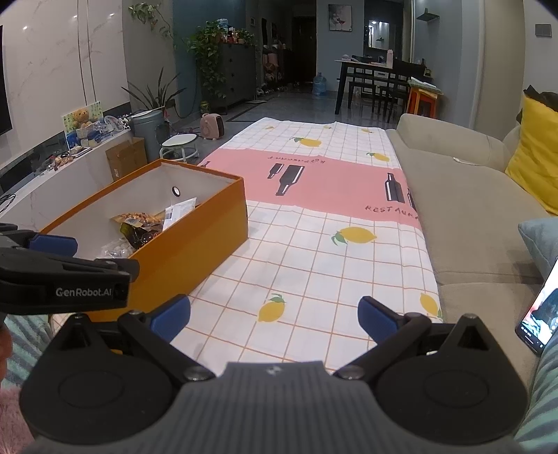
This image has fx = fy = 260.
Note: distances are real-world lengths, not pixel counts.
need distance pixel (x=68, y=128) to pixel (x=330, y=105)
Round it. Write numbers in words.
Three hundred thirty-nine centimetres.
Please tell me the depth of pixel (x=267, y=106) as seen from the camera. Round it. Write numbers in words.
Three hundred thirty-six centimetres.
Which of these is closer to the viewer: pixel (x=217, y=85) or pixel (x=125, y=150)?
Pixel (x=125, y=150).
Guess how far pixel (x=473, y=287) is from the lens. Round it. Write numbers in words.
Thirty-six centimetres.
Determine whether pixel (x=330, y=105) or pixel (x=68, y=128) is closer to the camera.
Pixel (x=68, y=128).
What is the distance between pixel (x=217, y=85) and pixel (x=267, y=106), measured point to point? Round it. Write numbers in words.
Eighty-five centimetres.
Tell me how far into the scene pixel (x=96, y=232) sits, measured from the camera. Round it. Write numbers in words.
Thirty-nine centimetres.
